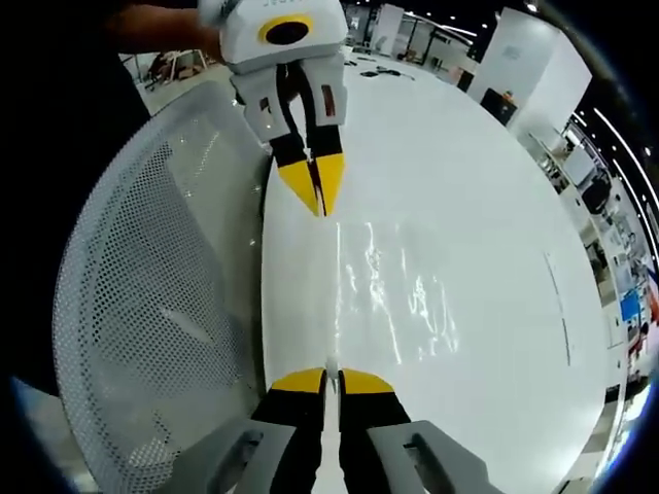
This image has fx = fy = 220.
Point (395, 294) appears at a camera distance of 9.2 inches.
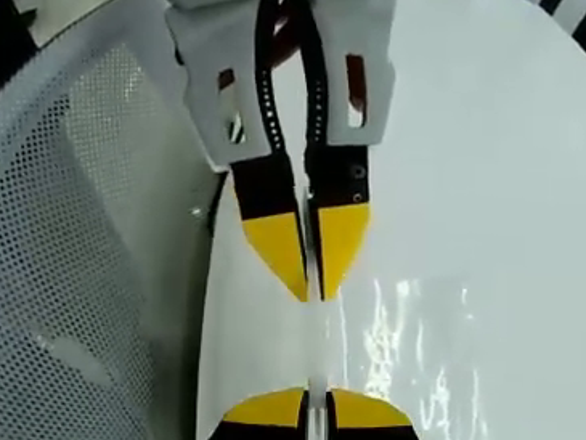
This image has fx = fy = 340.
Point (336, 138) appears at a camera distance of 5.2 inches.
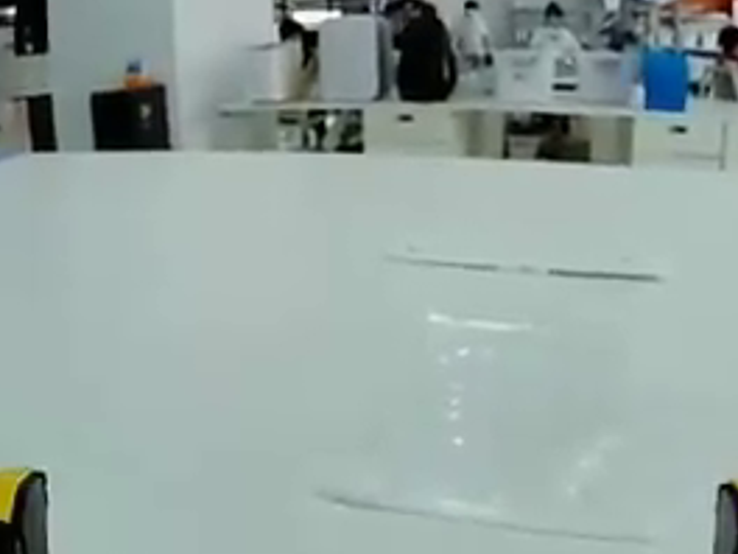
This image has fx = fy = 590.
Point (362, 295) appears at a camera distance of 21.9 inches.
